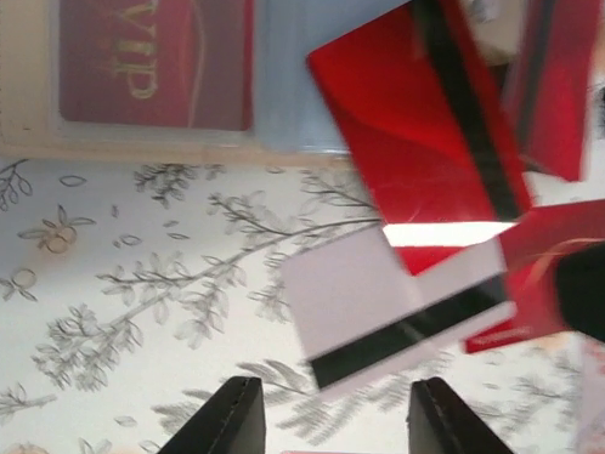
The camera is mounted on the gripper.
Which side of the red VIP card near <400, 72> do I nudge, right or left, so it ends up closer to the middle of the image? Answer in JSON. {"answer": "right"}
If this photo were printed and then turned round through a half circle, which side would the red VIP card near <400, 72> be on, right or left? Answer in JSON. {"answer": "left"}
